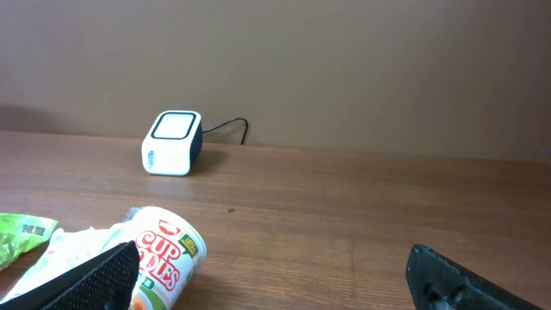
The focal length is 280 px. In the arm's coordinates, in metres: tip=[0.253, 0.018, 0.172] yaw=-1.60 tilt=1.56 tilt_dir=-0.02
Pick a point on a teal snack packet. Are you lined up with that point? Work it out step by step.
Teal snack packet: pixel (26, 229)
Where the gripper would land if lowered vertically: below the image
Error right in the image ≈ -0.302 m
Error up in the image ≈ 0.194 m
Image right, in the arm's axes = (cos(yaw), sin(yaw)) = (cos(-1.60), sin(-1.60)) = (-0.029, -1.000)
Image up, in the arm's axes = (-sin(yaw), cos(yaw)) = (1.000, -0.029)
Move = error right * image right + error up * image up = -0.302 * (-0.029, -1.000) + 0.194 * (1.000, -0.029) = (0.203, 0.296) m
Target = tip + move = (0.253, 0.018) + (0.203, 0.296) = (0.456, 0.314) m
Distance to move = sqrt(0.203^2 + 0.296^2) = 0.359 m
Lined up (within 0.02 m)? 0.359 >= 0.02, so no
